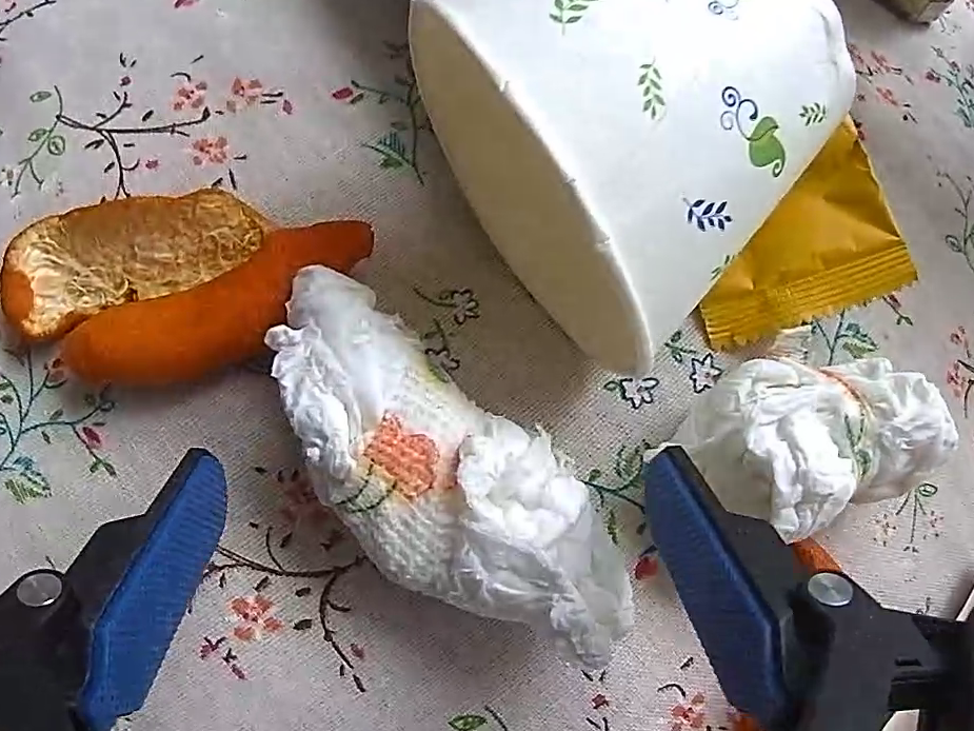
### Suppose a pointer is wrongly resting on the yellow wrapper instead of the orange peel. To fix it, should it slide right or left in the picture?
Left

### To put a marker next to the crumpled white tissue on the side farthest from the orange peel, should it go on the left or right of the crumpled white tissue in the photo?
Right

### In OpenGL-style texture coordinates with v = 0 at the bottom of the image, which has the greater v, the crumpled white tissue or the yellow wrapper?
The yellow wrapper

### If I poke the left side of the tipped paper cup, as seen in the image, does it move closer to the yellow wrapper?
Yes

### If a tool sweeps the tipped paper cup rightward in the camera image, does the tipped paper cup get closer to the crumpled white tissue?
No

